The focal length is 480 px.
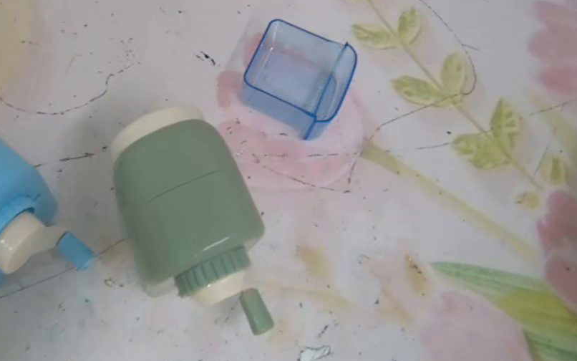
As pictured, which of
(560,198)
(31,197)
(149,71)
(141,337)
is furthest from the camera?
(560,198)

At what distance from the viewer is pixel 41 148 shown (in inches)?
10.50

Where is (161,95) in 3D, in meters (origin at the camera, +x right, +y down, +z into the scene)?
(-0.082, -0.051, 0.297)

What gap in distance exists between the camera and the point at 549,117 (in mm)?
366

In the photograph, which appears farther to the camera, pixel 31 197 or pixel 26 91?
pixel 26 91

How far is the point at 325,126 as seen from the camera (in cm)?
31.5

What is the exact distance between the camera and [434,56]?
1.177 ft

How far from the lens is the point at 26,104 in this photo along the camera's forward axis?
0.888 feet

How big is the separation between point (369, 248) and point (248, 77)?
121mm

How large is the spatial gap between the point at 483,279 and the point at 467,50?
14.4 cm

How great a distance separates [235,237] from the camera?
202 millimetres

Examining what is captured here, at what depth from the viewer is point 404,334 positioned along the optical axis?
0.298 meters

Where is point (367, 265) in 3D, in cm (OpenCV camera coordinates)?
(4.1, 4.4, 30.4)

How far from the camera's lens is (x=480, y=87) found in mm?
360

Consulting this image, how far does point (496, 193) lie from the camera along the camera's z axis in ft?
1.114

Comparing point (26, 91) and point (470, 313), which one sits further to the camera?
point (470, 313)

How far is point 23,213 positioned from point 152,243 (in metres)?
0.061

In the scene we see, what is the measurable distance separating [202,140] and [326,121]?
4.15 inches

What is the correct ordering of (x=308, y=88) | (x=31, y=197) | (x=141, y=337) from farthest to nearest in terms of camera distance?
(x=308, y=88) > (x=141, y=337) > (x=31, y=197)

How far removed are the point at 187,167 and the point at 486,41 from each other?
259 millimetres

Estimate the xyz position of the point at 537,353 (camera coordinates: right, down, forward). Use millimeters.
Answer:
(127, 85, 316)

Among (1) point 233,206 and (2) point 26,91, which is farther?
(2) point 26,91

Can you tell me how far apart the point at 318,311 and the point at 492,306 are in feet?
0.323
